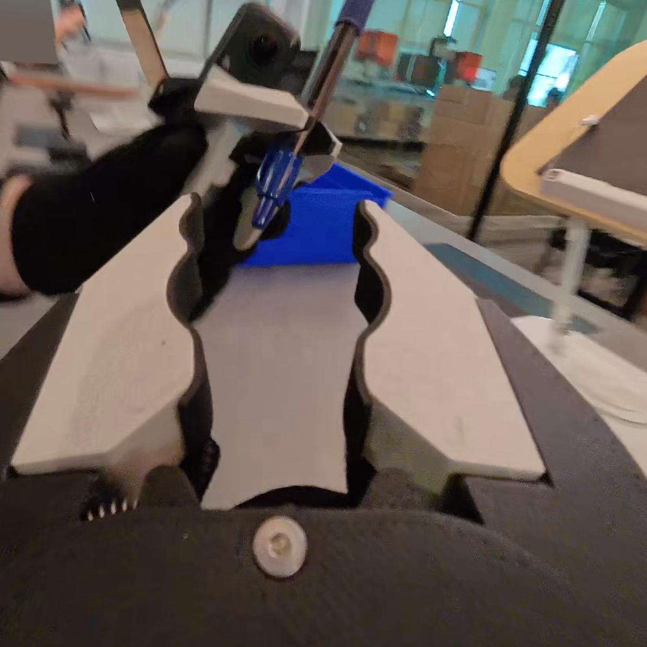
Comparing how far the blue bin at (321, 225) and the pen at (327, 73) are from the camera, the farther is the blue bin.
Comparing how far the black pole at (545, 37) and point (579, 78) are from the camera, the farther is point (579, 78).
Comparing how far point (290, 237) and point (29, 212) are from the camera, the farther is point (290, 237).
